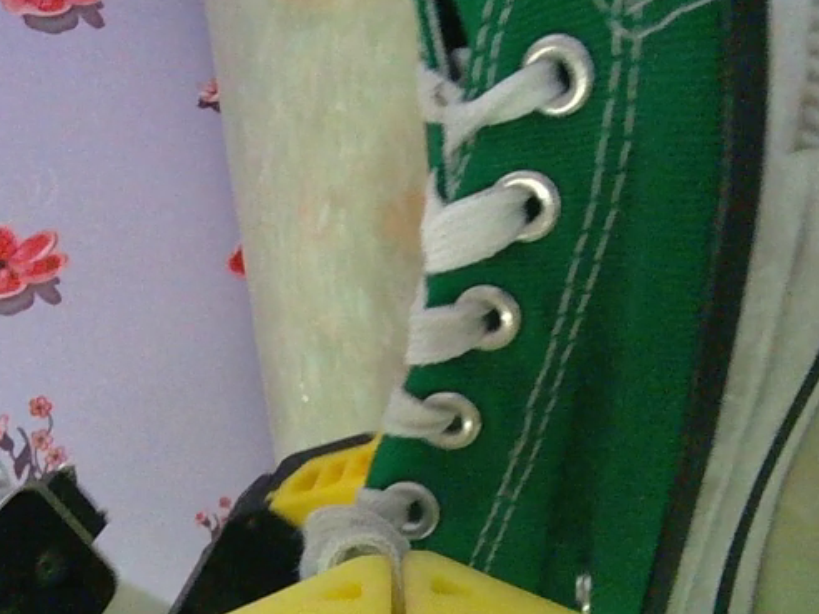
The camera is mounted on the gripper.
> Is 0.026 m of forward travel too little to carry the fingertips to the point where they line up with the top eyelet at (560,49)?
A) Yes
B) No
B) No
> To be horizontally centred in the wrist-camera photo, does the top eyelet need to move right or left?
A) left
B) right
A) left
> Horizontally in the image, which side of the shoe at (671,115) is the gripper on?
A) right
B) left
B) left
